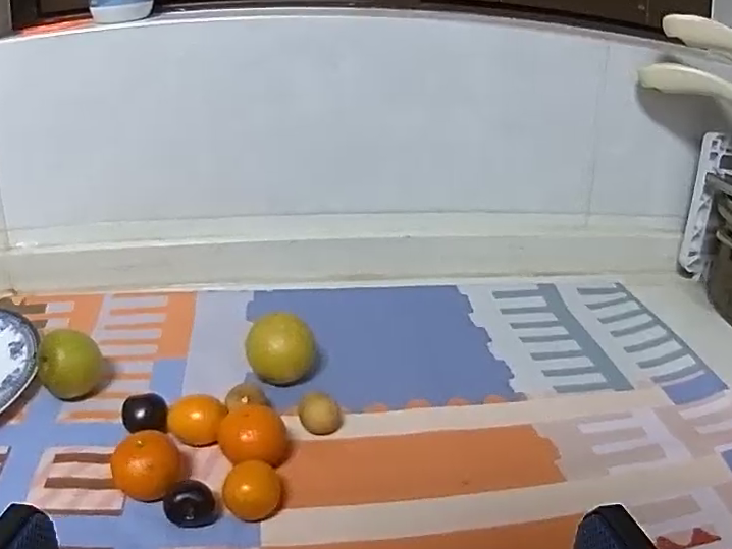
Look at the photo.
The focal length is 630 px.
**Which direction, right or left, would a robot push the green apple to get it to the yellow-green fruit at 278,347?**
right

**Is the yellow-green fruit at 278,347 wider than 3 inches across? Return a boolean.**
false

